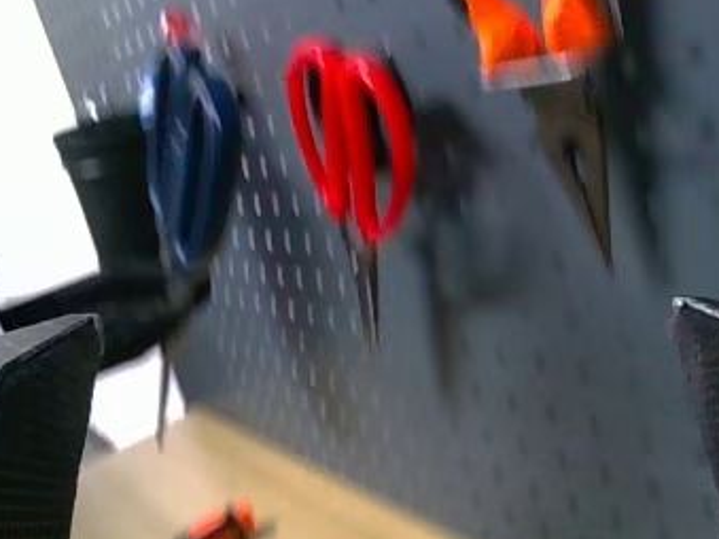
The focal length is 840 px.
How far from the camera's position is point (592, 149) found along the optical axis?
27.5cm

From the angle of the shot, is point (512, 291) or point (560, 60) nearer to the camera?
point (560, 60)

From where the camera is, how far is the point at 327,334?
1.722 feet

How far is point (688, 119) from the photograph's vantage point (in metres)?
0.26

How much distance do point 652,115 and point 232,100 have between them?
0.879 feet

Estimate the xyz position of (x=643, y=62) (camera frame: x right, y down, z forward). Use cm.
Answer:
(8.8, -6.4, 26.6)

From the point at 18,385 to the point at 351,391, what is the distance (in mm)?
459

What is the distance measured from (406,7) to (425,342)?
17.1 centimetres

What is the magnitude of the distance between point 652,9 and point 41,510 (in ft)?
0.78

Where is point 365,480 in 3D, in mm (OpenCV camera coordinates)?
(4, 143, 564)

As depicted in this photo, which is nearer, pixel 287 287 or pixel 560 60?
pixel 560 60

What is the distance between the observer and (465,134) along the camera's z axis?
344 mm

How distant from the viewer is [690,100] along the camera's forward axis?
25.9 cm

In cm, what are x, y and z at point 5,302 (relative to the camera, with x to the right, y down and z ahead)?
(-13.8, 1.3, 31.9)

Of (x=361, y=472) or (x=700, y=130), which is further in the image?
(x=361, y=472)

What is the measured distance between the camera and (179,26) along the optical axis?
48.1 cm

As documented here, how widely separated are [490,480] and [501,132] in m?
0.20

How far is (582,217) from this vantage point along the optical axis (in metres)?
0.29

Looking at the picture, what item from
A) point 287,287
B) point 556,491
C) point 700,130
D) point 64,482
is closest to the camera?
point 64,482

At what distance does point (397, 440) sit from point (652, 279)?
0.24m

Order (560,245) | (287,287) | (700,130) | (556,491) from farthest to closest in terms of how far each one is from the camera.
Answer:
(287,287) > (556,491) > (560,245) > (700,130)

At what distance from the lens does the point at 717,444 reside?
0.10 meters

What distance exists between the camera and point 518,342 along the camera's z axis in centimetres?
37.4
